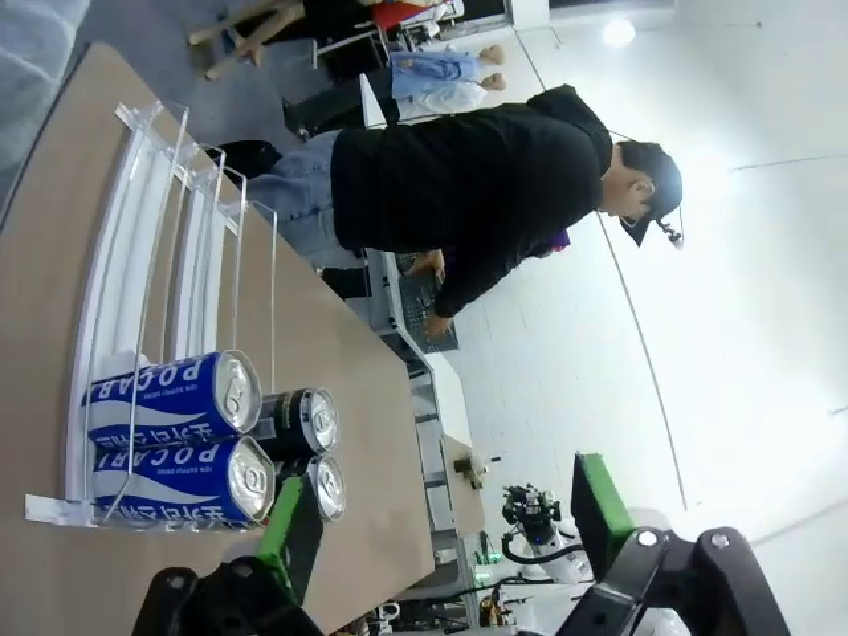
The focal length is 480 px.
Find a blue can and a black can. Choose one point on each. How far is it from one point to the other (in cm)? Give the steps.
Blue can: pixel (202, 398), depth ≈ 25.6 cm
Black can: pixel (296, 427), depth ≈ 35.5 cm
Difference across the image ≈ 4.4 cm
Depth difference = 35.5 − 25.6 = 9.9 cm
Distance = √(difference across the image² + depth difference²) = √(4.4² + 9.9²) = 10.8 cm
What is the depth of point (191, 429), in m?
0.261
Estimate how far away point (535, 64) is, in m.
5.093
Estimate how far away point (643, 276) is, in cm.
444.4
